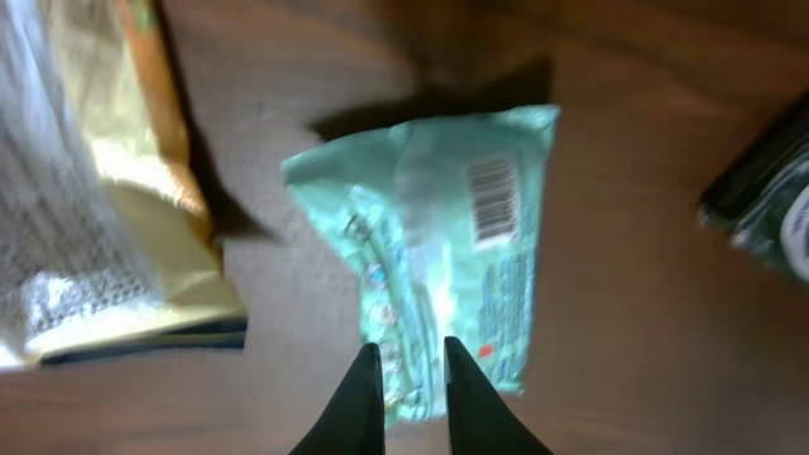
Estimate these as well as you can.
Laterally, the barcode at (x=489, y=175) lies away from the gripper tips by 2.6 centimetres to the right.
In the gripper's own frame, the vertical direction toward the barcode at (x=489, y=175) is up.
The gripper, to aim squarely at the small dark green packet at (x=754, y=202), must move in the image up.
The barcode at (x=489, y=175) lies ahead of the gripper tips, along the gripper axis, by 4.3 centimetres.
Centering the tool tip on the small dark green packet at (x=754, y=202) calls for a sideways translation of 11.3 centimetres to the right.
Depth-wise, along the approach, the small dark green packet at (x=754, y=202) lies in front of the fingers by 5.1 centimetres.
